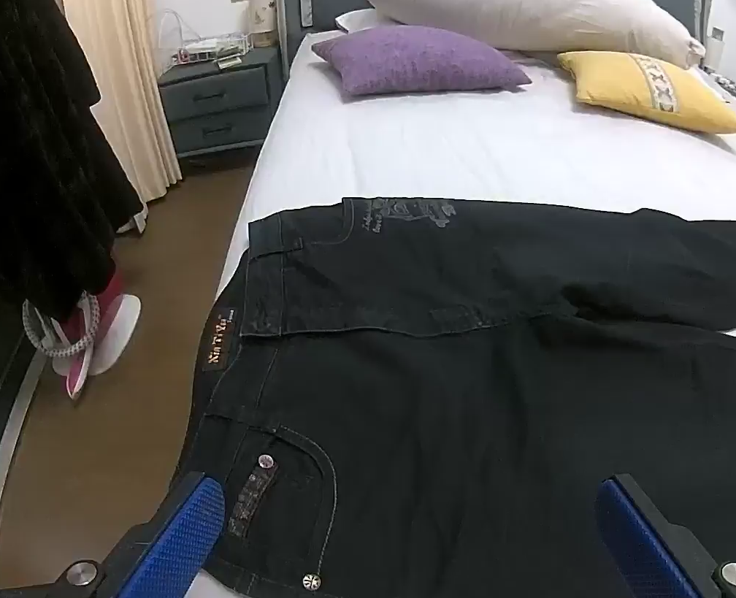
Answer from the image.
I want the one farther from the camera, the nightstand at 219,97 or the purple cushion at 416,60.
The nightstand

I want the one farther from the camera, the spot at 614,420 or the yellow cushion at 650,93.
The yellow cushion at 650,93

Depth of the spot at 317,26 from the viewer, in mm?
1707 mm

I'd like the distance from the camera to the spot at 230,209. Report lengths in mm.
1698 mm

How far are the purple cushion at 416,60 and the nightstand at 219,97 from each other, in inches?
44.3 in

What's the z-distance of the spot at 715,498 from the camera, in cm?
22.4 cm

